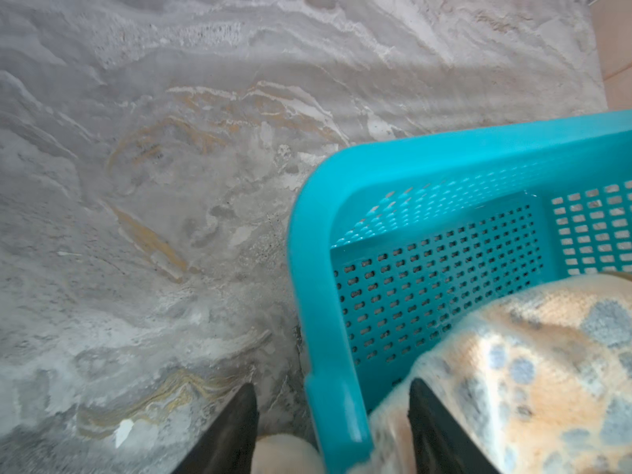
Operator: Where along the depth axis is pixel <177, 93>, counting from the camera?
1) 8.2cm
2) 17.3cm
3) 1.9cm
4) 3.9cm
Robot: 2
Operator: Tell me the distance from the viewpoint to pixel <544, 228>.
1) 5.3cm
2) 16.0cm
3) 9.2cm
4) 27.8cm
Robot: 4
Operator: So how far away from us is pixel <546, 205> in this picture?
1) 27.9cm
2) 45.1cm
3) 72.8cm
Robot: 1
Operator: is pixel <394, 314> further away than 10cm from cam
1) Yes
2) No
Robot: 1
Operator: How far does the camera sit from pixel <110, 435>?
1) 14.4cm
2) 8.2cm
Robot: 1
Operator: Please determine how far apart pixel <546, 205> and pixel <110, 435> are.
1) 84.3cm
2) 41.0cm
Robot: 2
